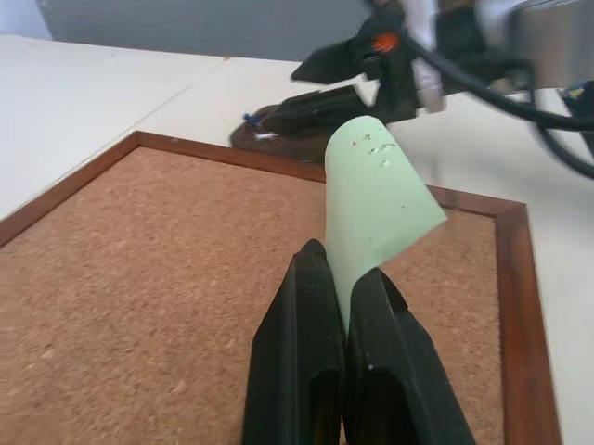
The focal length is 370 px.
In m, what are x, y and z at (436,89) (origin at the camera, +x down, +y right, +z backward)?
(-0.083, 0.084, -0.218)

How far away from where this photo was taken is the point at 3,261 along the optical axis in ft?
0.631

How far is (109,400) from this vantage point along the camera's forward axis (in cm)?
13.7

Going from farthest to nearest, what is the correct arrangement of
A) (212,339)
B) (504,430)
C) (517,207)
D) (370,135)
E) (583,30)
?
1. (517,207)
2. (583,30)
3. (212,339)
4. (504,430)
5. (370,135)

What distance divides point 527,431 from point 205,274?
14.7cm

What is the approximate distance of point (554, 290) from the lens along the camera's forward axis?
0.177 meters

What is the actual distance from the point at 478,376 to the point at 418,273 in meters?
0.055

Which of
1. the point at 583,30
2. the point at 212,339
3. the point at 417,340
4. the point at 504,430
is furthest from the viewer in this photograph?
the point at 583,30

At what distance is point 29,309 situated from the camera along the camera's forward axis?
16.9 centimetres

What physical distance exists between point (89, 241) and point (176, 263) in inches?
2.24

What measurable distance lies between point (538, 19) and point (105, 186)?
270 mm

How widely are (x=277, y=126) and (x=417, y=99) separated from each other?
100mm

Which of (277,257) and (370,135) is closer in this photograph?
(370,135)

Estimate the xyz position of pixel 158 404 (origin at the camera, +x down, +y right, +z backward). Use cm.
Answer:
(6.7, -5.2, -13.6)

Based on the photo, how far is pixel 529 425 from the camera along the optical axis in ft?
0.420

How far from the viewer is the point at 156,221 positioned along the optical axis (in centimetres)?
21.6

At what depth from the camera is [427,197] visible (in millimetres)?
78

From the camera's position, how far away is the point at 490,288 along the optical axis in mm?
175

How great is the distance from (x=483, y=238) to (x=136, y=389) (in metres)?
0.185

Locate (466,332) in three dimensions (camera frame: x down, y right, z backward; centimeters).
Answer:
(4.6, 7.3, -15.7)

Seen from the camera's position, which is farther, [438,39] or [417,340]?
[438,39]

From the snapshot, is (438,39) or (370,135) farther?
(438,39)

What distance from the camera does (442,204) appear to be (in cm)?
22.3
